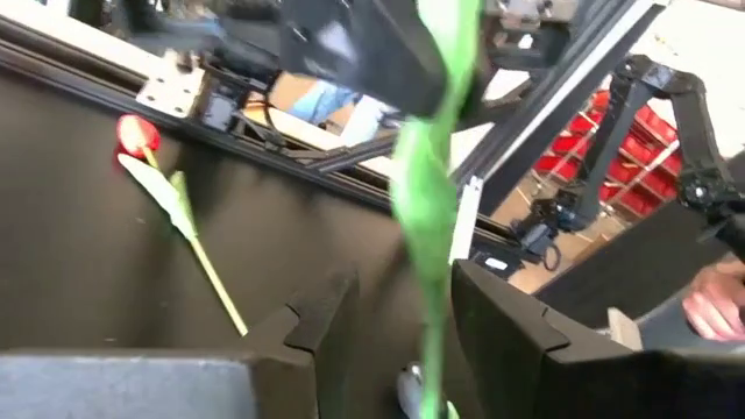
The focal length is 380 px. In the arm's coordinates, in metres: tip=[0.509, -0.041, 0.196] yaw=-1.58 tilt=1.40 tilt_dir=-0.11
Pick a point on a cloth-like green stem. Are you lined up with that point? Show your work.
Cloth-like green stem: at (423, 187)
Spot straight below the gripper: (409, 278)
Gap right in the image ≈ -0.011 m (measured parallel to the ground, though from here the point appears right of the landing spot)
Gap up in the image ≈ 0.004 m
Image right, in the arm's axes = (cos(yaw), sin(yaw)) = (cos(-1.58), sin(-1.58)) = (-0.009, -1.000)
Image up, in the arm's axes = (-sin(yaw), cos(yaw)) = (1.000, -0.009)
Move = gap right × image right + gap up × image up = -0.011 × (-0.009, -1.000) + 0.004 × (1.000, -0.009) = (0.004, 0.011) m
Target = tip + move = (0.509, -0.041) + (0.004, 0.011) = (0.513, -0.030) m
Length of the move = √(0.004² + 0.011²) = 0.012 m
Lined up (within 0.02 m)? 0.012 < 0.02, so yes
